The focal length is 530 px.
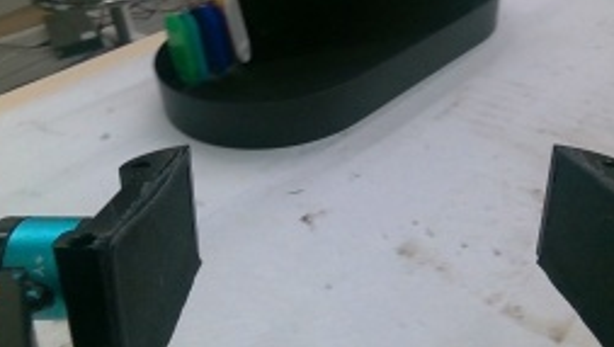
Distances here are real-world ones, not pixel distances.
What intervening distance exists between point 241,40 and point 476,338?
0.820ft

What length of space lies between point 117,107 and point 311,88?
13.3 centimetres

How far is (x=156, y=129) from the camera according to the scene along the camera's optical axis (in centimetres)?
33.3

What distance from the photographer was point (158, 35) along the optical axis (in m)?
0.487

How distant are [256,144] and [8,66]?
6.805 ft

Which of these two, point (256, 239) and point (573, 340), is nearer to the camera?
point (573, 340)

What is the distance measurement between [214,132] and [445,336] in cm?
17.3

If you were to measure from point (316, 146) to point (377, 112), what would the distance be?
5.0cm

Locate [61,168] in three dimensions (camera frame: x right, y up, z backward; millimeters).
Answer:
(-141, 3, -307)

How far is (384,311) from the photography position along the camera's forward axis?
0.674 feet

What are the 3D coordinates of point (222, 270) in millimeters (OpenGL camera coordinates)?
(-37, -42, -231)

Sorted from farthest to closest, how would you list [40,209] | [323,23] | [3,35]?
[3,35], [323,23], [40,209]

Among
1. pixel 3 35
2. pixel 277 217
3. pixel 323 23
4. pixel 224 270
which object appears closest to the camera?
pixel 224 270

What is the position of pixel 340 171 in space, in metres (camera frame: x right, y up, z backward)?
(0.018, 0.001, -0.281)

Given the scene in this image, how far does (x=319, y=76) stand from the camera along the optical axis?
36.9cm

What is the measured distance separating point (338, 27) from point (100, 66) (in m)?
0.189

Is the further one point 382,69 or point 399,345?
point 382,69

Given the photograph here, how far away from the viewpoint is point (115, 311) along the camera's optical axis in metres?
0.072

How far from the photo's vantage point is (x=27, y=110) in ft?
1.213

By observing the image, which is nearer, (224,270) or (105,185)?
(224,270)

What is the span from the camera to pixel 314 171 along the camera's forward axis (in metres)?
0.283

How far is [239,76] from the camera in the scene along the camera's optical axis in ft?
1.243

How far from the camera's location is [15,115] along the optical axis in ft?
1.197
